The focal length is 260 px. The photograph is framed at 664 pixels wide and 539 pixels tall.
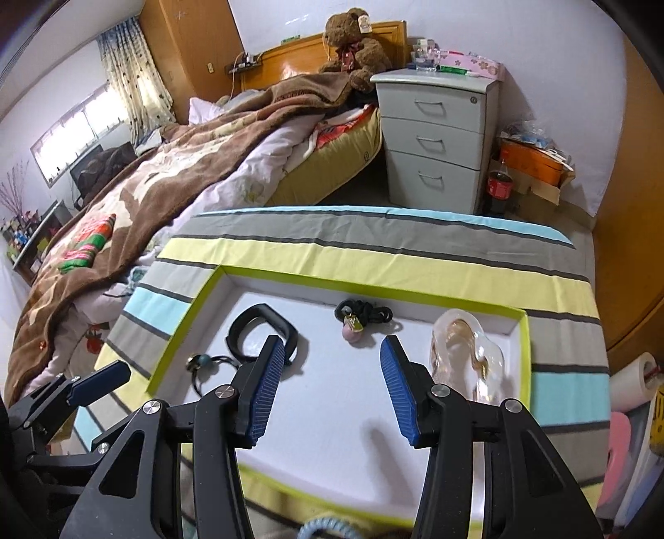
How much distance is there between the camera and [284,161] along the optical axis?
0.665 meters

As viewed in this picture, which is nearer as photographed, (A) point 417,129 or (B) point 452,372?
(B) point 452,372

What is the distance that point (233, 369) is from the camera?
0.198 m

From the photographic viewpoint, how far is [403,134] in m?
0.786

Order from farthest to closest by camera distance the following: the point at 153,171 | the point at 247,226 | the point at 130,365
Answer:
the point at 153,171 > the point at 247,226 > the point at 130,365

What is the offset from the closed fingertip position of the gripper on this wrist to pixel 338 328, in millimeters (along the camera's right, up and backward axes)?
(6, -4, -76)

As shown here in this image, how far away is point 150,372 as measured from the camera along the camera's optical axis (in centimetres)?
21.1

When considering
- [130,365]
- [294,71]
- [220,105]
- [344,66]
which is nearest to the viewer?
[130,365]

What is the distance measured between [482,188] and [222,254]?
0.917 meters

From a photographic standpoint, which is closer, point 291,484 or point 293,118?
point 291,484

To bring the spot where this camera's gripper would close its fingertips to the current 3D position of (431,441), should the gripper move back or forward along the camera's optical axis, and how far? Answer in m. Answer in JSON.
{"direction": "back", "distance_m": 0.067}

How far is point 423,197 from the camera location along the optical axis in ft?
3.095

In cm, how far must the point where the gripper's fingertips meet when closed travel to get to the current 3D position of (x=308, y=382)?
6.9

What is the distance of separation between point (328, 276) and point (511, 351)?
0.178 m

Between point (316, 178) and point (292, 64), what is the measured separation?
3.854 ft

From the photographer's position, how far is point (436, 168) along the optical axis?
811mm

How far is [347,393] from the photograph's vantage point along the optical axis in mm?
170

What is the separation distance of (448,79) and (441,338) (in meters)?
0.823

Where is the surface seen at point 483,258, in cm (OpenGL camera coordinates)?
(15.1, 2.0, -22.0)

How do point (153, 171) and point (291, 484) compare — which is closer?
point (291, 484)

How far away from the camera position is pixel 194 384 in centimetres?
18.8

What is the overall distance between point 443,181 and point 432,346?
2.810ft

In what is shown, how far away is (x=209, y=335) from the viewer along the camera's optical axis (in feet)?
0.739

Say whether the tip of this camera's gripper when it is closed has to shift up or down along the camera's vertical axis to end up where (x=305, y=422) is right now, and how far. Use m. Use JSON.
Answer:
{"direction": "down", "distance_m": 0.067}

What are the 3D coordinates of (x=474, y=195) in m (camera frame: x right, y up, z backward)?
(0.521, 0.299, -0.784)

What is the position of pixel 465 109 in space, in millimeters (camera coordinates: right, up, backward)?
(411, 516, -570)

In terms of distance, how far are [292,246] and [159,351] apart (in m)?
0.193
